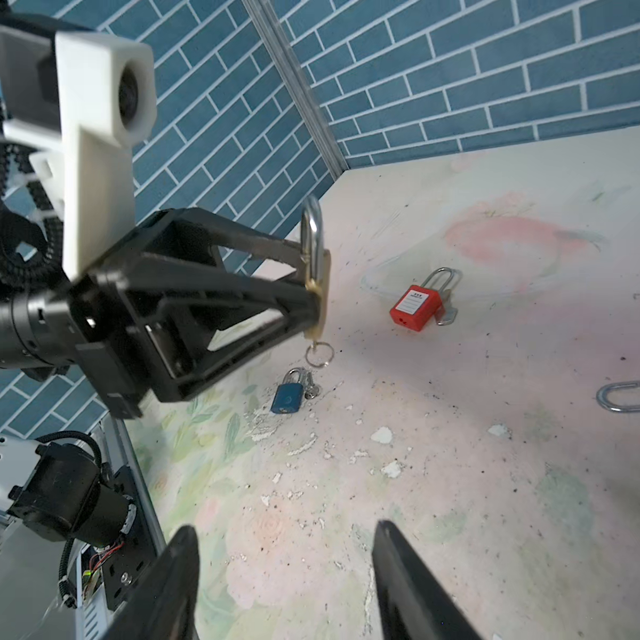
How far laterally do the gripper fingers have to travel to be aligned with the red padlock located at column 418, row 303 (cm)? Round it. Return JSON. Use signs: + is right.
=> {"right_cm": 16}
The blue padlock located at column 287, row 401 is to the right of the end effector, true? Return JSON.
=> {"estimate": true}
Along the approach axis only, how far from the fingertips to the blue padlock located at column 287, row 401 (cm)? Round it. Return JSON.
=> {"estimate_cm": 31}
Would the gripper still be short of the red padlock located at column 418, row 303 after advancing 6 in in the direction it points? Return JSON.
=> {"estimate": true}
